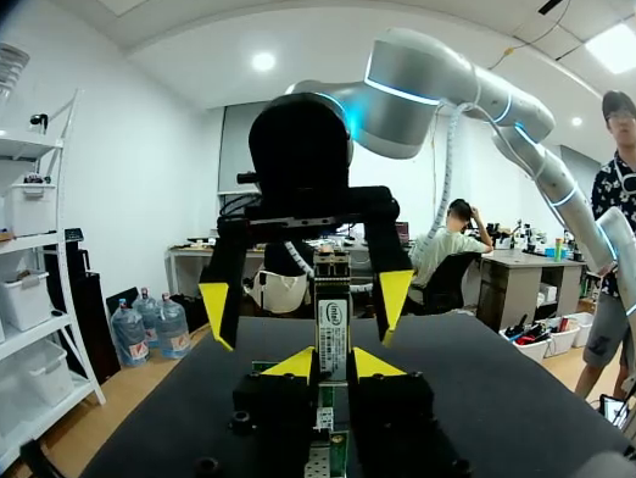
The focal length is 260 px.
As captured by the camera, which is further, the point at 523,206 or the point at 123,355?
the point at 523,206

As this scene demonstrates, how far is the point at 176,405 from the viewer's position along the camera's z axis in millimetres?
271

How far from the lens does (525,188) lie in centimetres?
242.5

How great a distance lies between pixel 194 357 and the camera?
16.36 inches

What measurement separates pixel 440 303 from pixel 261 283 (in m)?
1.346

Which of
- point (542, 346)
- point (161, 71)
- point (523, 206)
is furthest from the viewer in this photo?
point (523, 206)

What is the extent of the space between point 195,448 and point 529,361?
570mm

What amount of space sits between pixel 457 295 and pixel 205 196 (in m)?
3.119

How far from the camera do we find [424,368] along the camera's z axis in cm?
38.1

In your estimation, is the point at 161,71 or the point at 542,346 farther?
the point at 161,71

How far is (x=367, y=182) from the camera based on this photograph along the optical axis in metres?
2.973

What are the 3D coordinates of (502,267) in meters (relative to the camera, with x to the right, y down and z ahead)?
(1.371, 0.197, 1.543)

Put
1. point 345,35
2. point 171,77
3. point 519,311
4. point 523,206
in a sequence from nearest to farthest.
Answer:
point 519,311 < point 345,35 < point 171,77 < point 523,206

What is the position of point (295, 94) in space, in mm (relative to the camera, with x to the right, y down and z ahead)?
(-17, -99, 155)

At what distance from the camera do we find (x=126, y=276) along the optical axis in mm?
1844

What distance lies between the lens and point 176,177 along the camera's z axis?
2.601m

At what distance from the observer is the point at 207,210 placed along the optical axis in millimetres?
3184

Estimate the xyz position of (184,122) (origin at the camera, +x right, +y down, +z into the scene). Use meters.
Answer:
(-1.642, -1.436, 2.604)

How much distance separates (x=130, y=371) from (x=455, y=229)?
2549 mm

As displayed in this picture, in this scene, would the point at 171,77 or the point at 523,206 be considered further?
the point at 523,206

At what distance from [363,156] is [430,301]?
77.06 inches

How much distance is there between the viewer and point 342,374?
0.344ft

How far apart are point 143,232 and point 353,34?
2.602m
